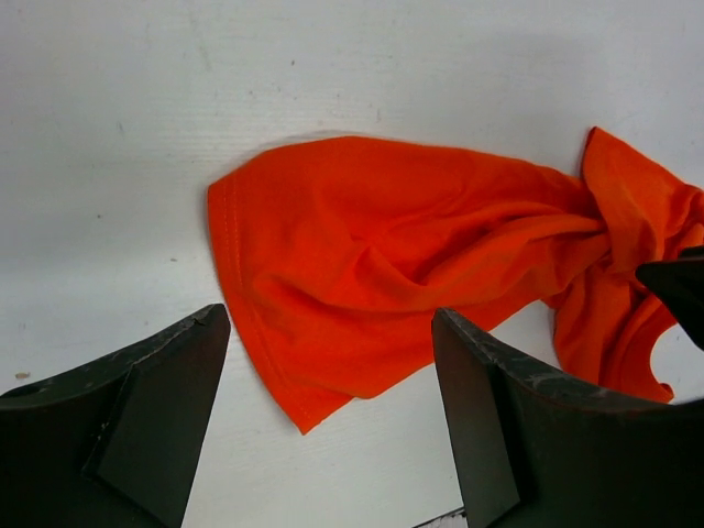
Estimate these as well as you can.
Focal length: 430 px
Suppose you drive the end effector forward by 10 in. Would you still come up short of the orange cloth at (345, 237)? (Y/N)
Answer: N
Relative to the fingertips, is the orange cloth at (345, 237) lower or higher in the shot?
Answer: higher
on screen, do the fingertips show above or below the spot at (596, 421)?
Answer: above
